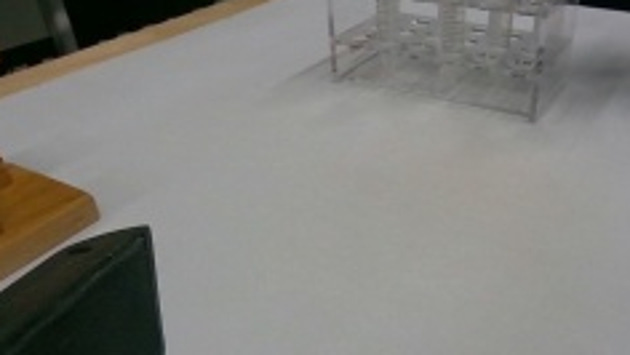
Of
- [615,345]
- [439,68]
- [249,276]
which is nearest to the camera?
[615,345]

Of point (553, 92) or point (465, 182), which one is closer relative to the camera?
point (465, 182)

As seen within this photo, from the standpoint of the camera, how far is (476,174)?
31.5cm

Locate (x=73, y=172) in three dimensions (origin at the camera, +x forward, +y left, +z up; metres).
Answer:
(0.352, 0.136, 0.002)

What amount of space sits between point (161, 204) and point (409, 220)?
0.130 m

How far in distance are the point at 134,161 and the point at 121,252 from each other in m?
0.288

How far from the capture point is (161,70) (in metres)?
0.483

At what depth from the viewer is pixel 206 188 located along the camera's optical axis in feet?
1.070

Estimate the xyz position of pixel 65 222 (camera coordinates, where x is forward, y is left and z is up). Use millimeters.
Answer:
(291, 117, -22)

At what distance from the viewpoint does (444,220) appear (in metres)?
0.282

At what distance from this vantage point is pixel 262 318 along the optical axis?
236 mm

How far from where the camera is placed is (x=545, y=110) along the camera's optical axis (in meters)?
0.378

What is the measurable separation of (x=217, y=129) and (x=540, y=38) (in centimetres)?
20.7

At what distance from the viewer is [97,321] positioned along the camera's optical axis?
74 mm

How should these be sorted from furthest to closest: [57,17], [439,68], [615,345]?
[57,17] > [439,68] > [615,345]

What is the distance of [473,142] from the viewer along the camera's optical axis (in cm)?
34.7

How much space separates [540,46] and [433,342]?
0.677 ft

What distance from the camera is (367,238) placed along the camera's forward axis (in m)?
0.275

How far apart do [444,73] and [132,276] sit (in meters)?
0.343

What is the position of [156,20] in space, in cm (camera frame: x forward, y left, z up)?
(257.2, 64.6, 64.7)

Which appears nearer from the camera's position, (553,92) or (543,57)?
(543,57)

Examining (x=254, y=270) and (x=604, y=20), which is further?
(x=604, y=20)

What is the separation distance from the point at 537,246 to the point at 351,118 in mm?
168
